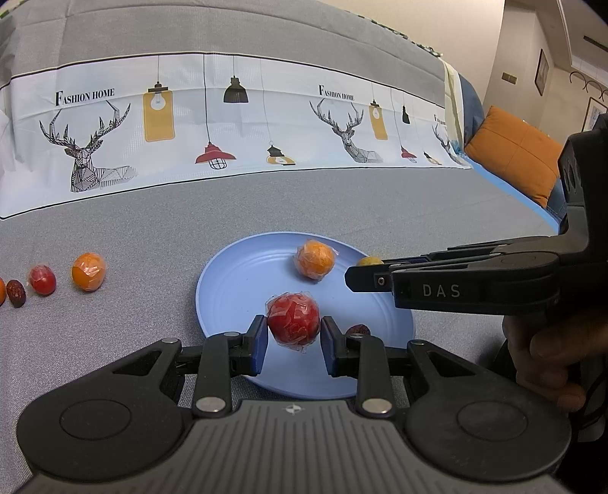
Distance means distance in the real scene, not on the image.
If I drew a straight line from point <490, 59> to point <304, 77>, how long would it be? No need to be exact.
1832 millimetres
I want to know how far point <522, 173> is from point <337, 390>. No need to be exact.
1427 millimetres
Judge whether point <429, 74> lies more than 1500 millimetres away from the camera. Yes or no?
No
